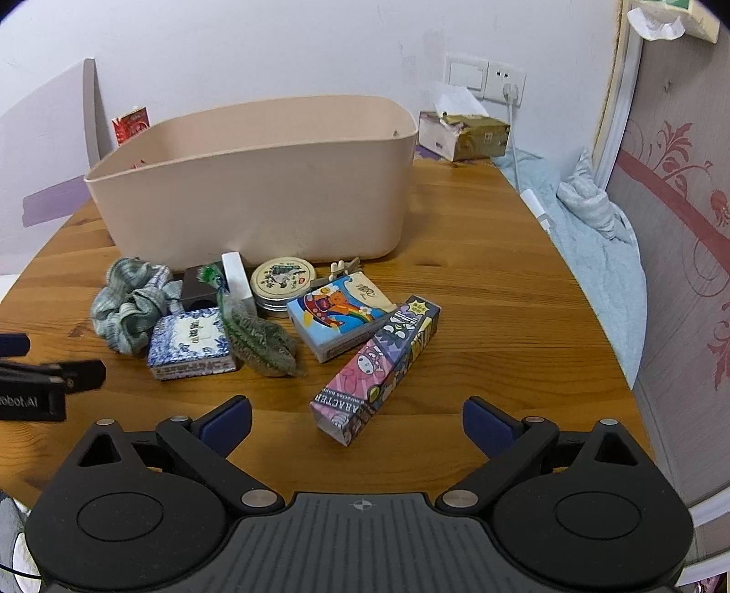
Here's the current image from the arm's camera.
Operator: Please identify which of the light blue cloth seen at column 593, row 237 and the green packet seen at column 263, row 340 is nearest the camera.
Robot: The green packet.
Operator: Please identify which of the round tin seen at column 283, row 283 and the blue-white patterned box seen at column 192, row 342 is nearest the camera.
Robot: The blue-white patterned box.
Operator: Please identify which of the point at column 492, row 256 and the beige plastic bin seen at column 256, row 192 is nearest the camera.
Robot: The beige plastic bin seen at column 256, row 192.
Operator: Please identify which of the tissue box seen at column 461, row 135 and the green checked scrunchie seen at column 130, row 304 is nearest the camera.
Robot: The green checked scrunchie.
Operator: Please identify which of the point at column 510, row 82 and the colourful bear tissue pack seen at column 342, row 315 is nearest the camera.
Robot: The colourful bear tissue pack seen at column 342, row 315.
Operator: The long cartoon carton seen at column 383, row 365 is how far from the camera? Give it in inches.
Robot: 7.9 in.
